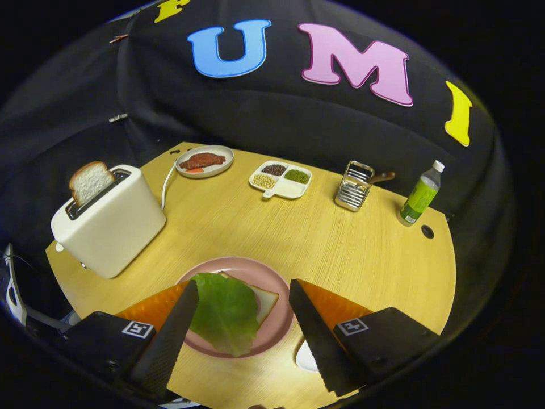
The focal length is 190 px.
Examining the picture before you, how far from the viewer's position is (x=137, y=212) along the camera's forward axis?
286 mm

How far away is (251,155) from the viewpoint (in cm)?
64.8

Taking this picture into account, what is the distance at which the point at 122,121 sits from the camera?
65.8cm

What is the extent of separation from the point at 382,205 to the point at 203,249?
1.552ft

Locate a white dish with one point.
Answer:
(304,357)

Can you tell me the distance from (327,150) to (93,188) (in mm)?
651

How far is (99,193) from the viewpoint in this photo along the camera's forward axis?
224 millimetres

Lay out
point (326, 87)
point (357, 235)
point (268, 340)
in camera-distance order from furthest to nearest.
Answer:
point (326, 87) > point (357, 235) > point (268, 340)

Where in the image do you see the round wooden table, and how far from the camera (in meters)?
[360, 256], 0.340 meters

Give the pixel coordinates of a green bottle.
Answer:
[421,195]

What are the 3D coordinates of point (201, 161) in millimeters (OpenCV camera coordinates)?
(-239, -172, 589)

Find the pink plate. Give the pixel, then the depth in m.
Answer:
(275, 330), 0.224 m

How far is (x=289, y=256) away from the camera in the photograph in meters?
0.344

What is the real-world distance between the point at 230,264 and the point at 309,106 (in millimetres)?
543

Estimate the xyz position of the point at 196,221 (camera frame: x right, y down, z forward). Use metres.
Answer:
(-0.175, 0.044, 0.405)

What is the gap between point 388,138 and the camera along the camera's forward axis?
469 millimetres

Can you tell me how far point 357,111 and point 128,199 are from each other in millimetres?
632

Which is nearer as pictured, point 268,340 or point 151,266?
point 268,340

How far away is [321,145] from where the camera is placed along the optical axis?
58.3 cm

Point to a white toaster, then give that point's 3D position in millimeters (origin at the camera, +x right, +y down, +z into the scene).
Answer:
(110, 225), at (-277, 39, 230)

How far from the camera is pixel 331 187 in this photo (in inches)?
19.90

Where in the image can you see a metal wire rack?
(353,186)

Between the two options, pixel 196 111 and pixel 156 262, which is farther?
pixel 196 111
